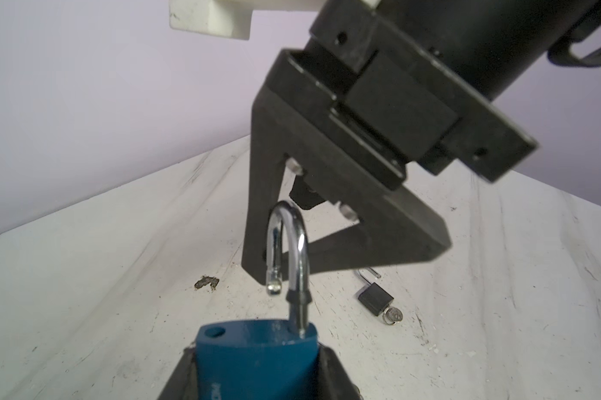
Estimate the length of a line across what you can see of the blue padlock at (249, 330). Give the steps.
True size: about 3.6 cm
Edges: (197, 334), (315, 327)
Size in the image = sqrt((315 - 197)^2 + (334 - 327)^2) = 118 px
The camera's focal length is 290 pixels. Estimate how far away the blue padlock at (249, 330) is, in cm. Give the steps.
Depth = focal length * true size / size in the image = 290 * 3.6 / 118 = 8.8 cm
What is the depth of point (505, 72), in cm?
8.6
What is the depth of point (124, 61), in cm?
47.1
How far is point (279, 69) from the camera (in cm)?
7.8
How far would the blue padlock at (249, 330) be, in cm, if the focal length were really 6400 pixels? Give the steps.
Depth = focal length * true size / size in the image = 6400 * 3.6 / 118 = 195.3 cm
